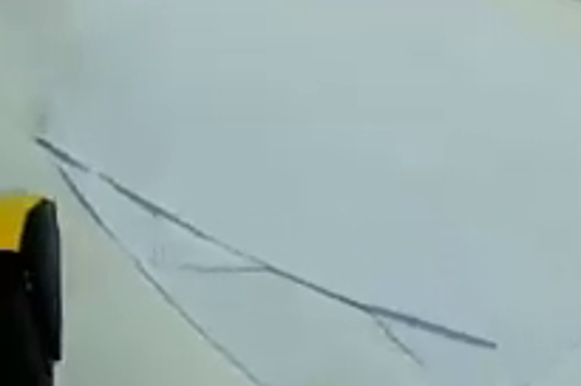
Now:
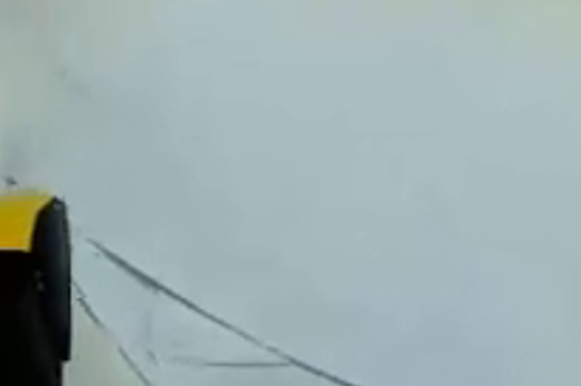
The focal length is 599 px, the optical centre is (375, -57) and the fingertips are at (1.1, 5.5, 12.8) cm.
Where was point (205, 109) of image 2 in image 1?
[197, 78]
